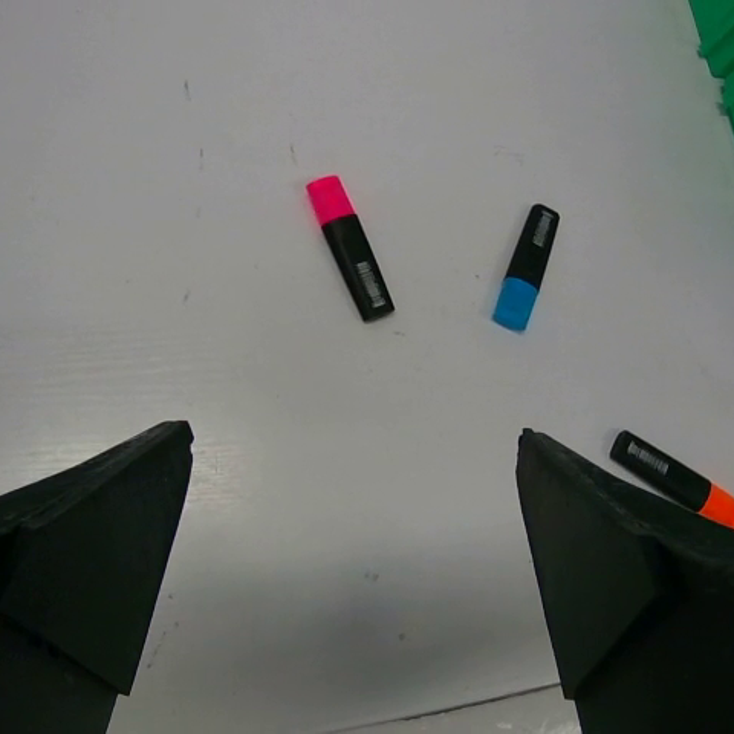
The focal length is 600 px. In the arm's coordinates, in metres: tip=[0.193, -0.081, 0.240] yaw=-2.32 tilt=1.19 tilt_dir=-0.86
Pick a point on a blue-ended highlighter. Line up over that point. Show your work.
Blue-ended highlighter: at (529, 263)
Spot straight below the gripper: (269, 506)
Offset right in the image ≈ 0.177 m
Offset up in the image ≈ 0.175 m
Image right, in the arm's axes = (cos(yaw), sin(yaw)) = (cos(-2.32), sin(-2.32)) = (-0.681, -0.732)
Image up, in the arm's axes = (-sin(yaw), cos(yaw)) = (0.732, -0.681)
Move = offset right · image right + offset up · image up = 0.177 · (-0.681, -0.732) + 0.175 · (0.732, -0.681) = (0.008, -0.249) m
Target = tip + move = (0.193, -0.081) + (0.008, -0.249) = (0.201, -0.330) m
Length of the move = √(0.008² + (-0.249)²) = 0.249 m
Lined up before the move (within 0.02 m)? 0.249 ≥ 0.02, so no
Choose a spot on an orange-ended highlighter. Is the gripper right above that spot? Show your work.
Orange-ended highlighter: at (644, 459)
Spot straight below the gripper: (269, 506)
Offset right in the image ≈ 0.257 m
Offset up in the image ≈ 0.036 m
Image right, in the arm's axes = (cos(yaw), sin(yaw)) = (cos(-2.32), sin(-2.32)) = (-0.681, -0.732)
Image up, in the arm's axes = (-sin(yaw), cos(yaw)) = (0.732, -0.681)
Move = offset right · image right + offset up · image up = 0.257 · (-0.681, -0.732) + 0.036 · (0.732, -0.681) = (-0.149, -0.213) m
Target = tip + move = (0.193, -0.081) + (-0.149, -0.213) = (0.044, -0.294) m
Length of the move = √((-0.149)² + (-0.213)²) = 0.260 m
Lined up (within 0.02 m)? 0.260 ≥ 0.02, so no
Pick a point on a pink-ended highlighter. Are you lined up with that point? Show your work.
Pink-ended highlighter: at (346, 237)
Spot straight below the gripper: (269, 506)
Offset right in the image ≈ 0.040 m
Offset up in the image ≈ 0.177 m
Image right, in the arm's axes = (cos(yaw), sin(yaw)) = (cos(-2.32), sin(-2.32)) = (-0.681, -0.732)
Image up, in the arm's axes = (-sin(yaw), cos(yaw)) = (0.732, -0.681)
Move = offset right · image right + offset up · image up = 0.040 · (-0.681, -0.732) + 0.177 · (0.732, -0.681) = (0.102, -0.150) m
Target = tip + move = (0.193, -0.081) + (0.102, -0.150) = (0.295, -0.231) m
Length of the move = √(0.102² + (-0.150)²) = 0.181 m
Lined up (within 0.02 m)? 0.181 ≥ 0.02, so no
